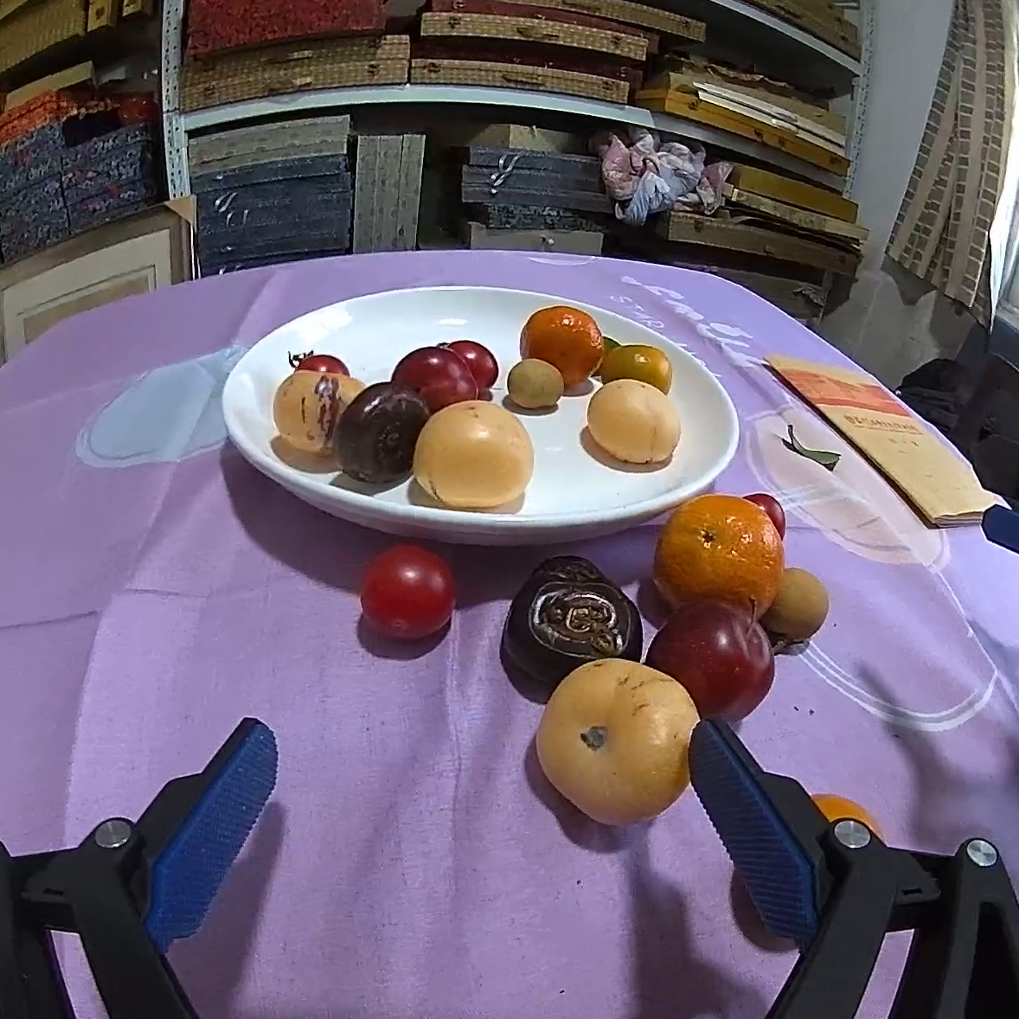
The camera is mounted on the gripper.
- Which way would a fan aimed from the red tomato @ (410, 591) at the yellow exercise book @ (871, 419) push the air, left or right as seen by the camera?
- right
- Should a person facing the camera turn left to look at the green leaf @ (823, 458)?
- yes
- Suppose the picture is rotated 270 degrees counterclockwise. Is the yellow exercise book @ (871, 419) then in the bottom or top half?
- bottom
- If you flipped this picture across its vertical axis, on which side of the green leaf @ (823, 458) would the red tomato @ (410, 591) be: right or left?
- right
